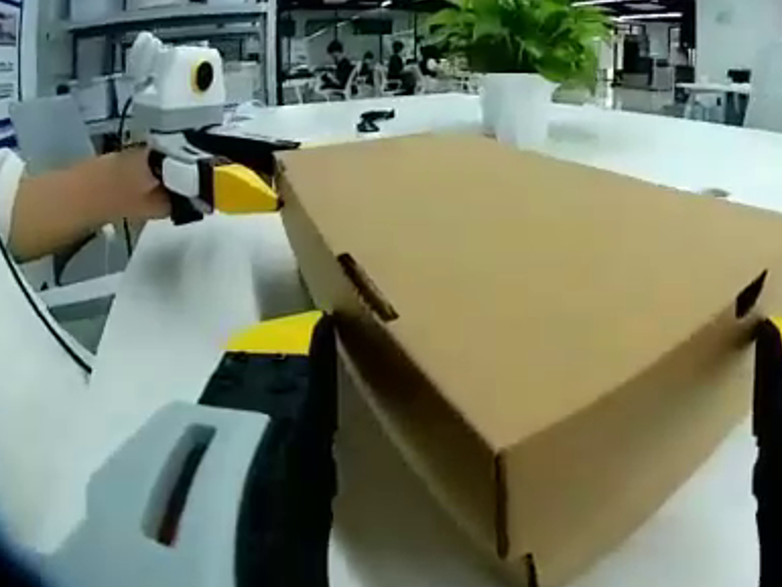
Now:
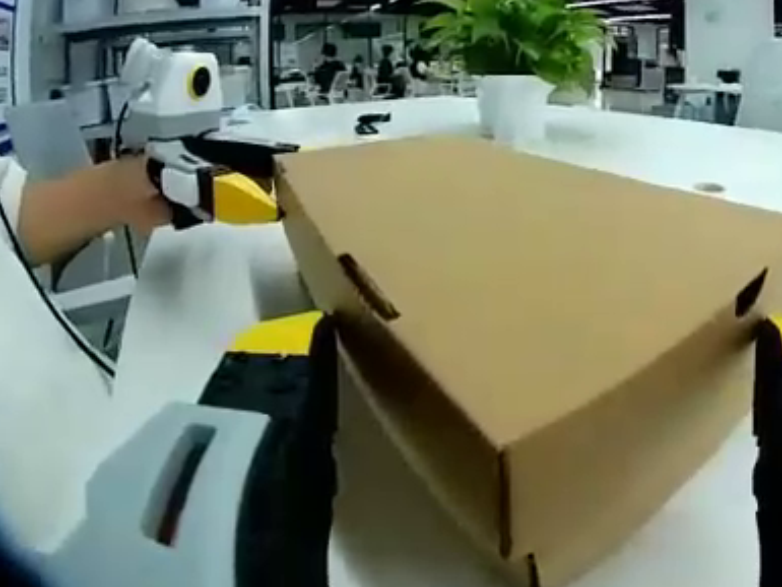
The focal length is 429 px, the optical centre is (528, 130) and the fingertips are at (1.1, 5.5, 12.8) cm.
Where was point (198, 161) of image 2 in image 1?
[199, 152]
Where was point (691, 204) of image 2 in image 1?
[693, 204]
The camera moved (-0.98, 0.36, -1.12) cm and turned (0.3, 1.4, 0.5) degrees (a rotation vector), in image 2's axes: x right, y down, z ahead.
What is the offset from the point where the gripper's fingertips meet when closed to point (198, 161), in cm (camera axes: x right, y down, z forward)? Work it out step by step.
Same point in image 1: (199, 152)
Lens distortion: too large to triangulate
Estimated depth ≈ 22.2 cm
Right of the camera ≈ -22.0 cm
Down from the camera ≈ 2.1 cm
From the fingertips = (right, down, depth) - fingertips = (-22.0, 2.1, 22.2) - (1.1, 5.5, 12.8) = (-23.1, -3.4, 9.4) cm
Between the fingers? no
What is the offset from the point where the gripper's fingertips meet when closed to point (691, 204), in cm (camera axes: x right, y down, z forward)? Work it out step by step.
Same point in image 1: (693, 204)
Lens distortion: small
Without the rotation = (693, 204) rotated by (-0.3, -1.4, -0.5) degrees = (682, 204)
Disparity in x = 682 - 691 = -9 px, too small to triangulate
Estimated depth ≈ 16.3 cm
Right of the camera ≈ 6.6 cm
Down from the camera ≈ 3.0 cm
From the fingertips = (right, down, depth) - fingertips = (6.6, 3.0, 16.3) - (1.1, 5.5, 12.8) = (5.5, -2.5, 3.5) cm
Between the fingers? no
